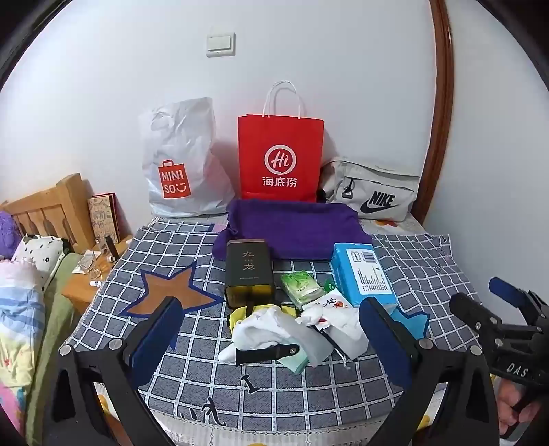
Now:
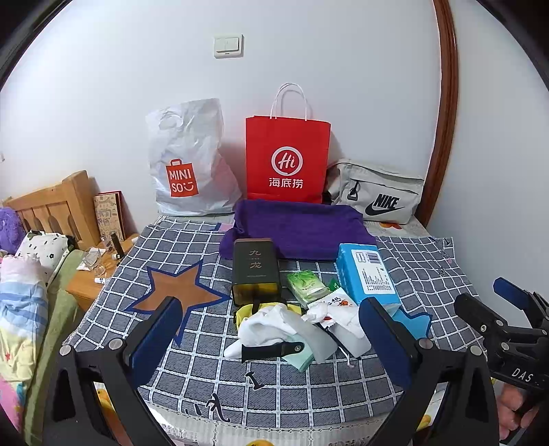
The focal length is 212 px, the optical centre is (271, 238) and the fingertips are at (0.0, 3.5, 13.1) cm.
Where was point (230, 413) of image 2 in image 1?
[225, 418]
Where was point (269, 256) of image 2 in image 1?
[263, 257]
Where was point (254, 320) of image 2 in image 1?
[248, 324]
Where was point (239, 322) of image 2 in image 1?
[233, 325]
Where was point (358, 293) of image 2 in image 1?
[353, 294]
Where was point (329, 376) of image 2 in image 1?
[326, 378]
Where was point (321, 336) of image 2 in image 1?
[316, 338]
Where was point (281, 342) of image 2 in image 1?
[275, 345]
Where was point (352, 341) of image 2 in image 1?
[347, 343]
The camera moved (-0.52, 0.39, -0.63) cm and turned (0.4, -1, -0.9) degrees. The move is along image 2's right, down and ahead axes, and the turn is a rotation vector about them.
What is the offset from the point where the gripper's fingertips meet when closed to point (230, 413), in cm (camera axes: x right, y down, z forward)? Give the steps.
Same point in image 1: (225, 418)
Lens distortion: too large to triangulate
Depth by eye ≈ 19.6 cm
Right of the camera ≈ -5.3 cm
Down from the camera ≈ 22.4 cm
From the fingertips = (right, down, depth) − fingertips = (-5.3, 22.4, 19.6) − (0.0, 3.5, 13.1) = (-5.3, 18.9, 6.5) cm
Is that point where the fingertips would close? no
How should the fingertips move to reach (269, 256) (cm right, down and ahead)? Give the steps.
Same point in image 1: (263, 257)
Lens distortion: small
Corrected for the turn = (263, 257) rotated by (-0.4, 1, 0.9) degrees = (266, 258)
Shift in x = 266 − 269 = -3 px, too small to triangulate
Depth by eye ≈ 37.3 cm
Right of the camera = (x − centre x) × depth / focal length = (269 − 271) × 37.3 / 212 = -0.4 cm
Down from the camera = (y − centre y) × depth / focal length = (256 − 238) × 37.3 / 212 = 3.2 cm
From the fingertips = (right, down, depth) − fingertips = (-0.4, 3.2, 37.3) − (0.0, 3.5, 13.1) = (-0.4, -0.3, 24.2) cm
Is that point where the fingertips would close? no
